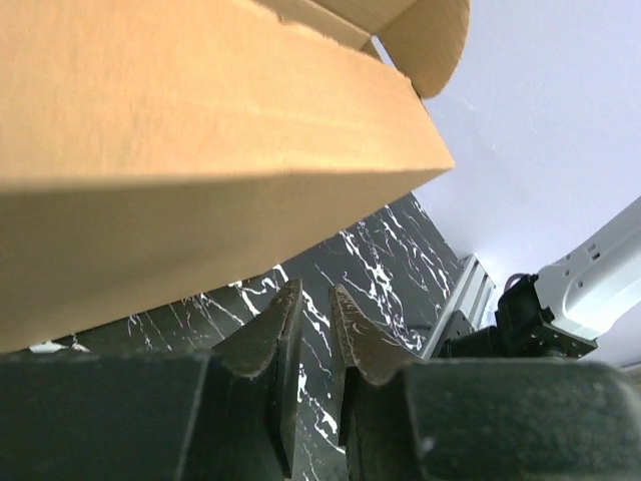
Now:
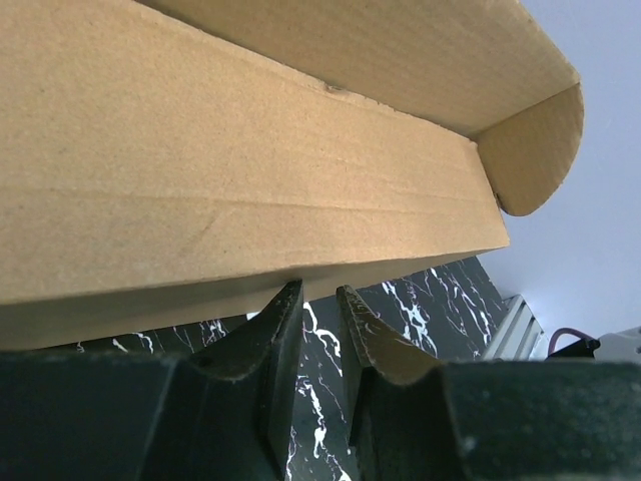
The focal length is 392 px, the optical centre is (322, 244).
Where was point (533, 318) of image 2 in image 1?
[486, 275]
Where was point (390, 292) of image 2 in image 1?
[354, 253]
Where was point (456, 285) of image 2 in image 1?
[414, 246]
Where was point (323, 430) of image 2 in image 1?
[303, 377]
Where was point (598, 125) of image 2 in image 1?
[531, 90]
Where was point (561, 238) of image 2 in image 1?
[506, 198]
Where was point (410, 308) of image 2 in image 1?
[374, 267]
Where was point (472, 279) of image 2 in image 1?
[429, 240]
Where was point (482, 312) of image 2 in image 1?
[440, 270]
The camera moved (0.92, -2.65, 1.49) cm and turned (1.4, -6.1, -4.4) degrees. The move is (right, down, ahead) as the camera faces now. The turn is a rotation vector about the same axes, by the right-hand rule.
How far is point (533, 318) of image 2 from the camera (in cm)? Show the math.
Same point in image 1: (486, 275)
Lens distortion: small
With the camera's turn undone = (486, 275) rotated by (-1.4, 6.1, 4.4) degrees = (535, 301)
Parallax in y = 301 - 318 = -17 px
Pixels from centre = 301 - 244 = 57 px
Depth = (focal length * move down - pixels from centre * move ahead) / parallax = (392 * (-2.65) - 57 * 1.49) / (-17) = (-1038.8 - 84.93) / (-17) = -1123.73 / (-17) = 66.1 cm
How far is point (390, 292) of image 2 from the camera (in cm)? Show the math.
Same point in image 1: (354, 253)
Lens distortion: small
With the camera's turn undone = (354, 253) rotated by (-1.4, 6.1, 4.4) degrees = (395, 267)
Parallax in y = 267 - 292 = -25 px
Pixels from centre = 267 - 244 = 23 px
Depth = (focal length * move down - pixels from centre * move ahead) / parallax = (392 * (-2.65) - 23 * 1.49) / (-25) = (-1038.8 - 34.27) / (-25) = -1073.07 / (-25) = 42.9 cm
